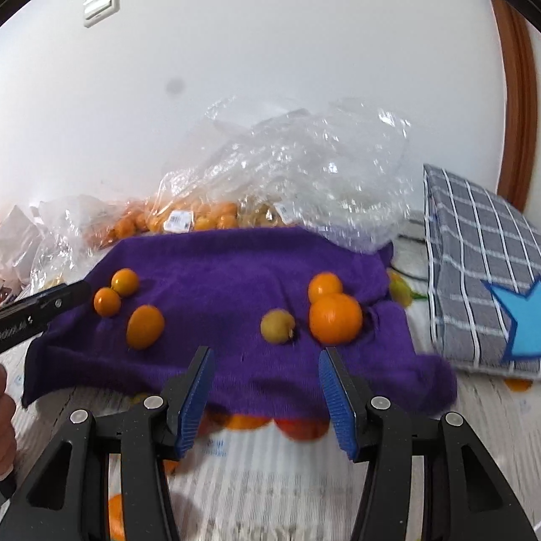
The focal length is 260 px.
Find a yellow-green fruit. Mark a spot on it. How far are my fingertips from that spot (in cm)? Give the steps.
Where the fingertips would meet: pixel (268, 359), depth ~ 12.9 cm
Yellow-green fruit: pixel (277, 325), depth ~ 19.9 cm
Ahead = object depth - fingertip depth = 19.9 - 12.9 = 7.0 cm
Right of the fingertips ~ 0.8 cm
Down from the fingertips ~ -0.7 cm
Total distance = sqrt(ahead**2 + right**2 + down**2) = sqrt(7.0**2 + 0.8**2 + (-0.7)**2) = 7.1 cm
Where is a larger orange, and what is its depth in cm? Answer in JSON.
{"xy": [336, 318], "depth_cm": 18.5}
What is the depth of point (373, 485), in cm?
4.4
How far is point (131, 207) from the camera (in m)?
0.434
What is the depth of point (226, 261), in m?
0.317
